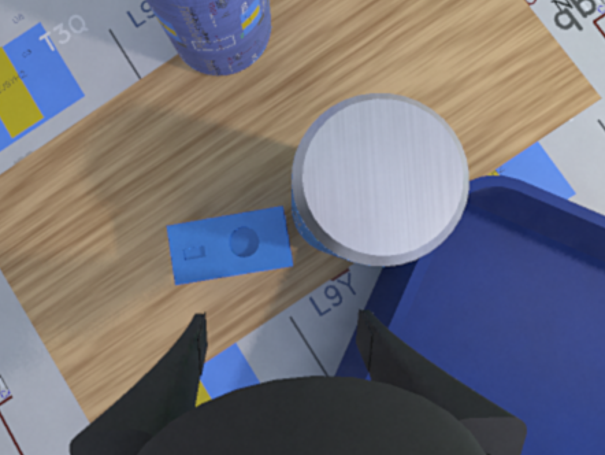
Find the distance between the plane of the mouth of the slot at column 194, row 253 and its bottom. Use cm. 0.3
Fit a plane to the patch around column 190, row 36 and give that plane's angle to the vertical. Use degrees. 0
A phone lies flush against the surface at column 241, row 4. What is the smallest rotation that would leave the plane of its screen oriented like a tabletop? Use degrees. 90
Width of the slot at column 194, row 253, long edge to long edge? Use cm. 0.6
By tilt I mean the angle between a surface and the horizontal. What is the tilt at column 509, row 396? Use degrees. 0
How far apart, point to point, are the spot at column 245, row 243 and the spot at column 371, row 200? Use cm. 10.1
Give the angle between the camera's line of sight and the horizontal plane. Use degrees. 87
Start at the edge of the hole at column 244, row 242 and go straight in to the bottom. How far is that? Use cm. 0.6
